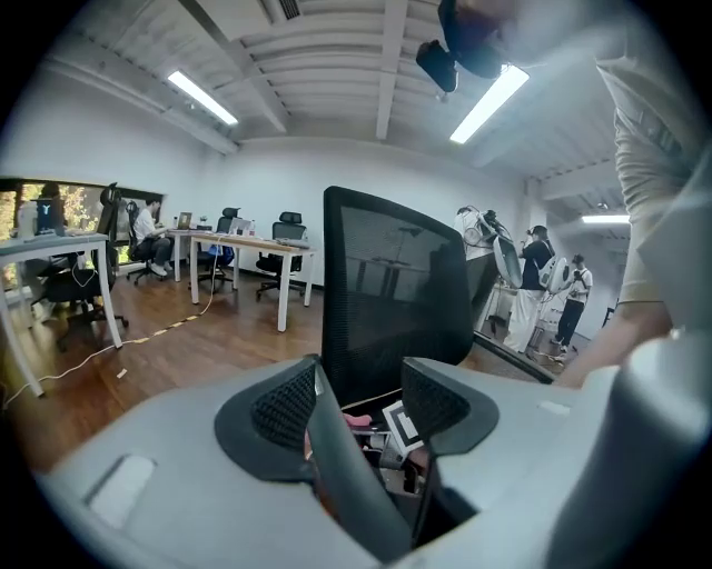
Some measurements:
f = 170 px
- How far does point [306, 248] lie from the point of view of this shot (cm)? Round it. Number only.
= 146
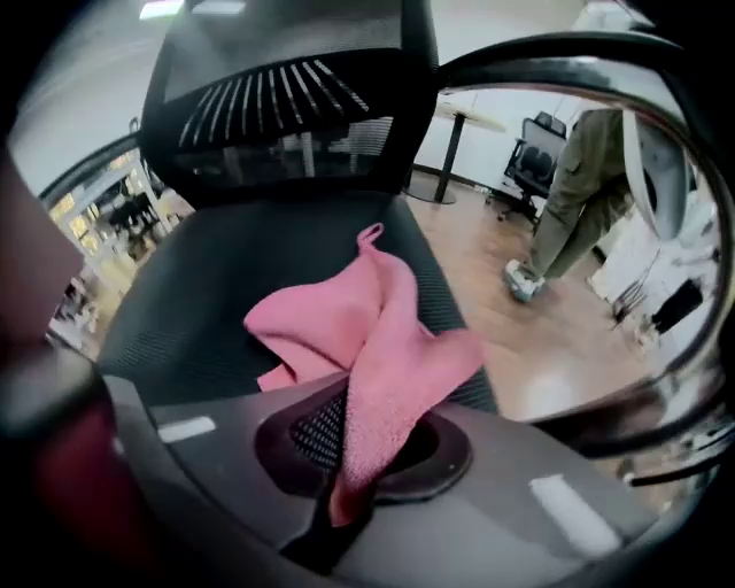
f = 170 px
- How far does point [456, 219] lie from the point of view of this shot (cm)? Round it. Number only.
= 116
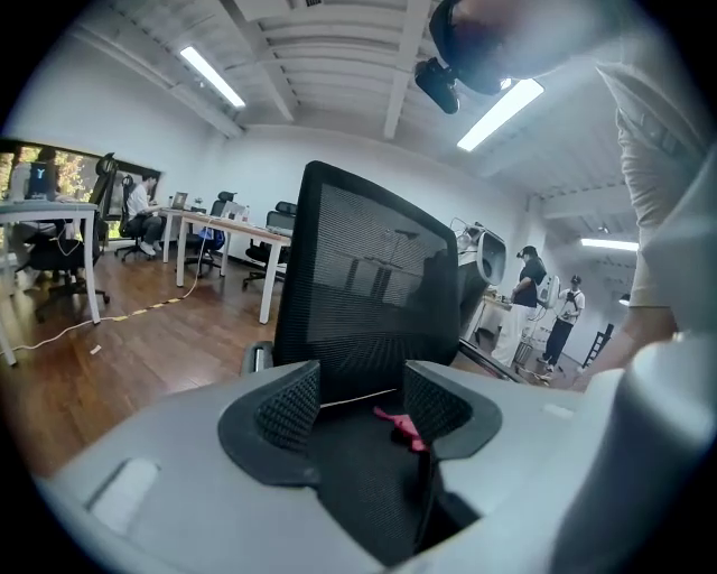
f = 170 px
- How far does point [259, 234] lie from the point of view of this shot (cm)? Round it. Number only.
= 110
